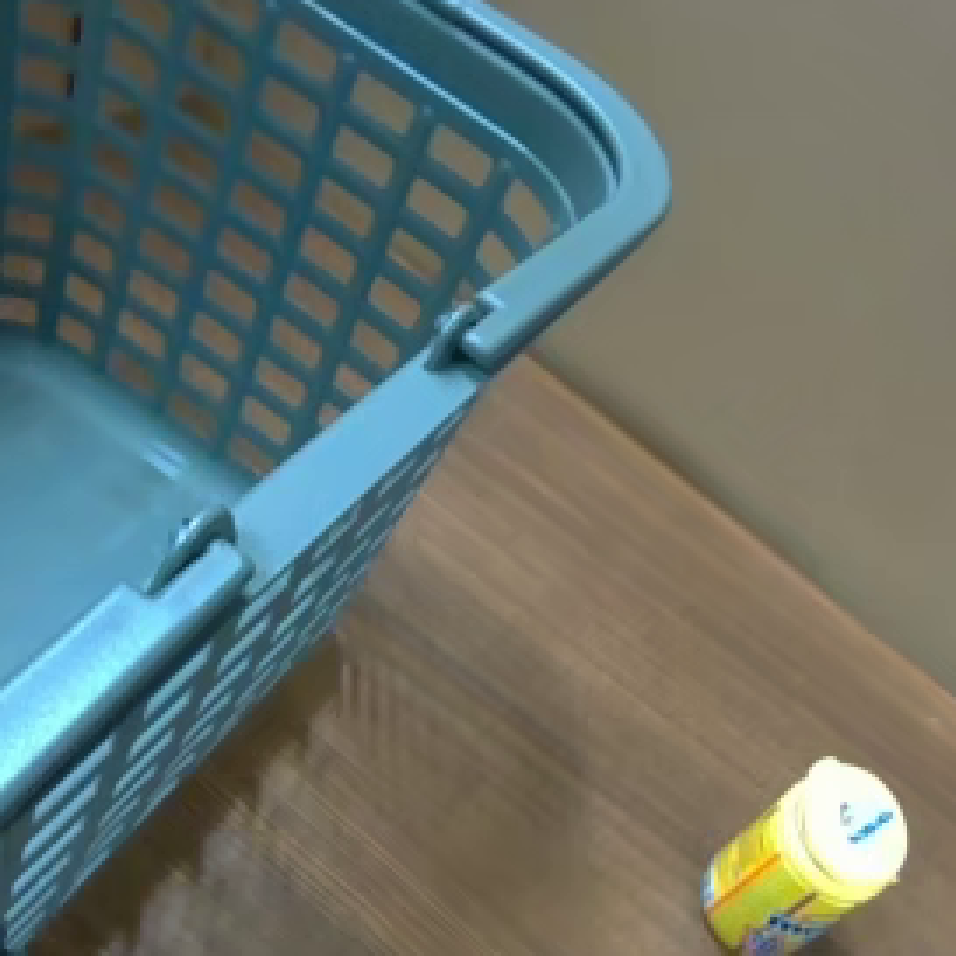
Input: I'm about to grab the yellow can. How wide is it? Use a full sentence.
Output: The physical width of the yellow can comes out to 52 mm.
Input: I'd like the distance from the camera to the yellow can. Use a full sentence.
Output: The yellow can sits 471 mm from the camera.
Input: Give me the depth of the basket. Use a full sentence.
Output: The basket has a depth from the camera of 505 mm.
